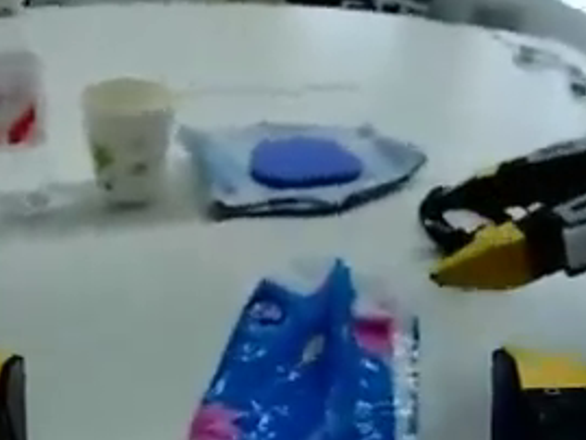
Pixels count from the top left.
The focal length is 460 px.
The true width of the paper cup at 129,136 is 0.059 meters.
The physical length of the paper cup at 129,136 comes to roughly 0.098 meters.
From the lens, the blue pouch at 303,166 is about 0.408 meters away.
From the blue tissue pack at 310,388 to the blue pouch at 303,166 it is 0.228 meters.
